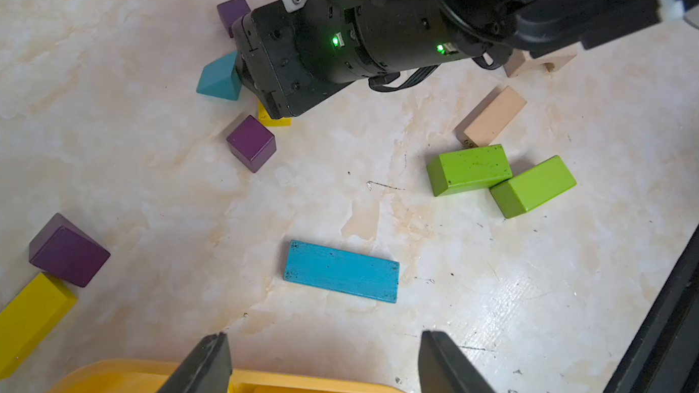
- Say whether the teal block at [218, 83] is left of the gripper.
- Yep
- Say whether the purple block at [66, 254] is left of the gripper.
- Yep
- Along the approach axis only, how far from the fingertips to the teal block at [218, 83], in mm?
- About 249mm.
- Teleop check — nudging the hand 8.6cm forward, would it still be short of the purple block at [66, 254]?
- Yep
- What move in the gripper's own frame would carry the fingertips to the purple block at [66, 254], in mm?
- 188mm left, 81mm down, 132mm forward.
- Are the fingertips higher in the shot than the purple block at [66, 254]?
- Nope.
